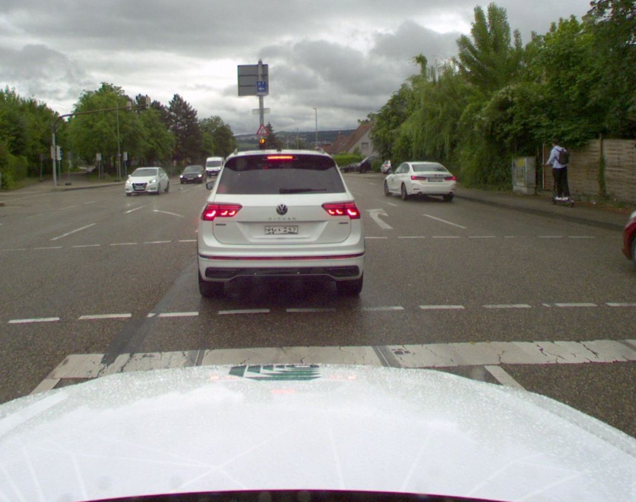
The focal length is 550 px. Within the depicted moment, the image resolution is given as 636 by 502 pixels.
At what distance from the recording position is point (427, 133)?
33.2 m

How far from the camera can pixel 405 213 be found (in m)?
15.8

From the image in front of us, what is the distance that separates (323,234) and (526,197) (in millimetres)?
15896

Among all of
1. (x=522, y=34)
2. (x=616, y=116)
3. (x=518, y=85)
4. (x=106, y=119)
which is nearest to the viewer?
(x=616, y=116)

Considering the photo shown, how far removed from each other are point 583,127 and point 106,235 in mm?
14824

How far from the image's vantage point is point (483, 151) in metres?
24.5

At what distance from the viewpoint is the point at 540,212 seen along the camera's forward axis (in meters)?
16.4

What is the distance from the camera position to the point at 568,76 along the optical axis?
703 inches

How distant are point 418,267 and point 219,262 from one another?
11.3 feet

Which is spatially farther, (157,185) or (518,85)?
(157,185)

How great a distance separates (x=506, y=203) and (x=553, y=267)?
10.8 meters

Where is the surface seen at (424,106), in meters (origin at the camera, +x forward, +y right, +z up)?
(32.92, 6.33, 8.65)

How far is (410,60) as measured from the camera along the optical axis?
131 feet

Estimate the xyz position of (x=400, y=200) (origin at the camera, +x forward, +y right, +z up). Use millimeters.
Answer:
(20030, 2867, 1846)

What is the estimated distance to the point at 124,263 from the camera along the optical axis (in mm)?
8381

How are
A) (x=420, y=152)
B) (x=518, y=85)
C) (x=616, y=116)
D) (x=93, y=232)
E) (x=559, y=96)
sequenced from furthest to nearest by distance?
(x=420, y=152) > (x=518, y=85) > (x=559, y=96) > (x=616, y=116) > (x=93, y=232)

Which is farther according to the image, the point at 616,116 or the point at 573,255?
the point at 616,116

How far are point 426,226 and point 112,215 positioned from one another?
377 inches

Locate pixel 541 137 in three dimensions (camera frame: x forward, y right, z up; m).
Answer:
(19.70, 7.74, 4.02)

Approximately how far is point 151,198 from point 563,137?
1677 cm

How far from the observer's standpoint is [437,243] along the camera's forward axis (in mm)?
10260

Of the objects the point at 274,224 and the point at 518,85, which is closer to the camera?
the point at 274,224

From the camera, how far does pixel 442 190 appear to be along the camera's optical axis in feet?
64.0
